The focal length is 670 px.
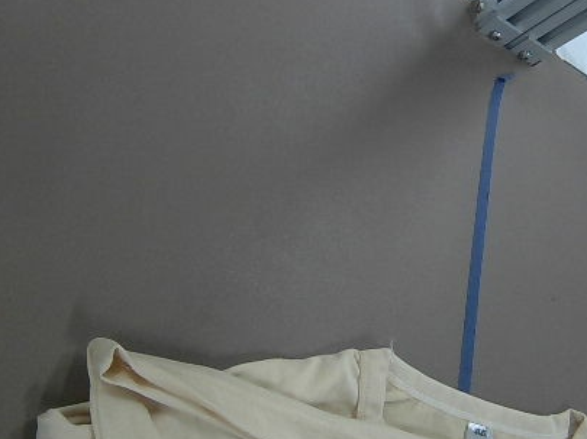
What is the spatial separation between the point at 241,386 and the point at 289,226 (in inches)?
3.68

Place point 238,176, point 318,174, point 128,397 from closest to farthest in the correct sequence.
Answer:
point 128,397 → point 238,176 → point 318,174

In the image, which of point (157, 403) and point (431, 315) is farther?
point (431, 315)

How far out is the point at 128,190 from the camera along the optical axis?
349 millimetres

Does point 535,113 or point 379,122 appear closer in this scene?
point 379,122

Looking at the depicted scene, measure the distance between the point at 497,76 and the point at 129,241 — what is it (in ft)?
1.061

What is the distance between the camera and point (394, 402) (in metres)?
0.390

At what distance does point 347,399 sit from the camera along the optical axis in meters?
0.375

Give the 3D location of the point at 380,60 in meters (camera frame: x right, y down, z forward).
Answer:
(0.060, -0.111, 0.461)

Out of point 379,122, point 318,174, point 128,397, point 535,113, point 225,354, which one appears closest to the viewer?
point 128,397

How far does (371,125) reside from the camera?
1.447 feet

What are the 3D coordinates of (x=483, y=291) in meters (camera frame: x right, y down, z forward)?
(0.127, 0.048, 0.448)

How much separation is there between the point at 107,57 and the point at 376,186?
17.9 centimetres

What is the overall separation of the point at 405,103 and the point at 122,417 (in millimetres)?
273

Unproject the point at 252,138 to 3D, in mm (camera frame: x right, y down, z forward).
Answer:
(-24, -48, 393)

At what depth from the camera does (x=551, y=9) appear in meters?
0.476

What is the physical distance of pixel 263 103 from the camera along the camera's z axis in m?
0.404

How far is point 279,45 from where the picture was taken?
42.2 centimetres

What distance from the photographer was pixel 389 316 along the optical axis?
1.331ft

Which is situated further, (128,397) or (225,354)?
(225,354)

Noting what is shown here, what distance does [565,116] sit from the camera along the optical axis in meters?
0.547

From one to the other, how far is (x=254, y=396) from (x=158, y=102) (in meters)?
0.165
